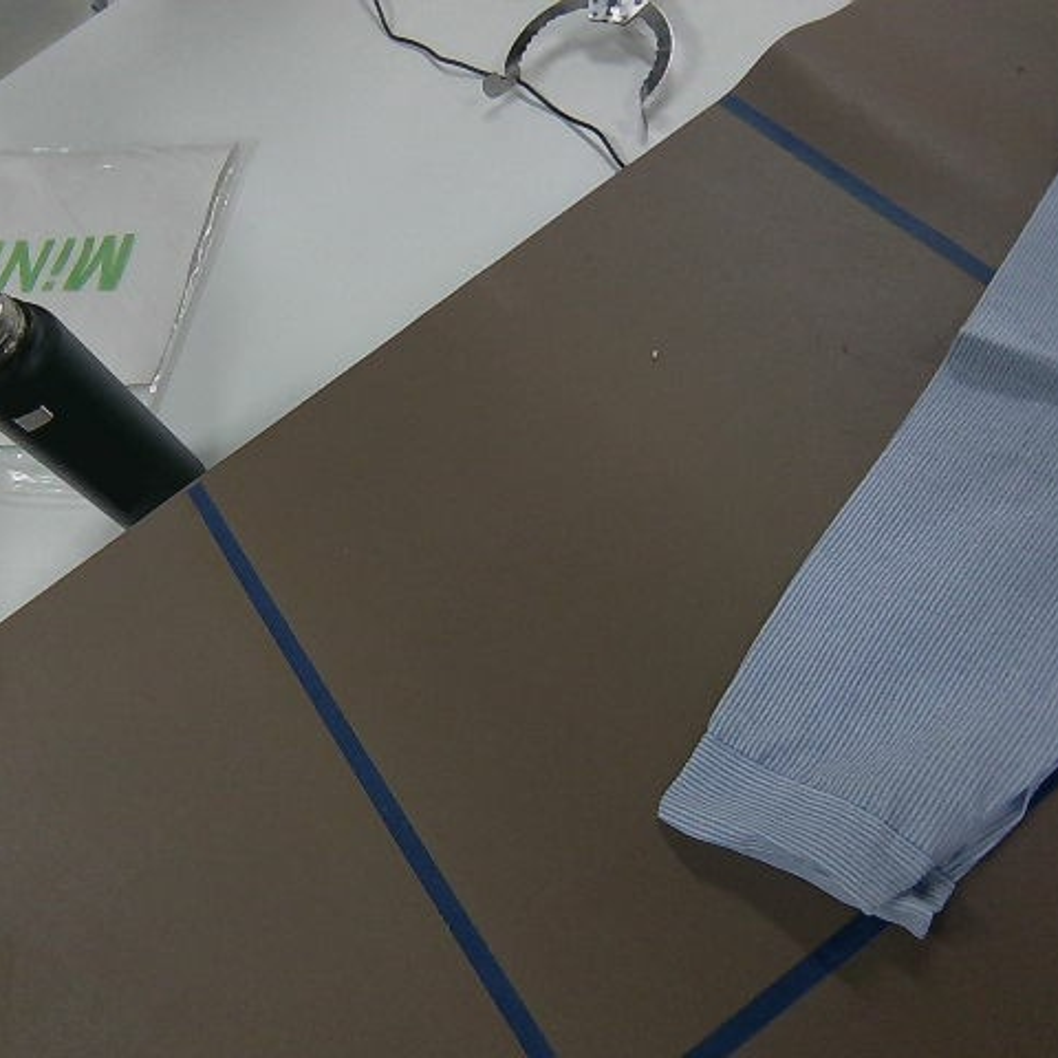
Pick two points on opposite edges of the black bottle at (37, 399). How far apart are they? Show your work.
Actual span ≈ 6.6 cm
Edge pixels: (5, 432), (86, 351)
Span in the image = √((86 - 5)² + (432 - 351)²) = 115 px
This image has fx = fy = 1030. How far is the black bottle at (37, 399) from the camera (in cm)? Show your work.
Depth = focal length · actual span / span in the image = 1030 · 6.6 / 115 = 59.1 cm
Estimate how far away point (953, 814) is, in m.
0.410
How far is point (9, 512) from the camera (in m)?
0.774
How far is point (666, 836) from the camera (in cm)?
44.6
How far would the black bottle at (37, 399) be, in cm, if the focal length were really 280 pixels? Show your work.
Depth = focal length · actual span / span in the image = 280 · 6.6 / 115 = 16.1 cm
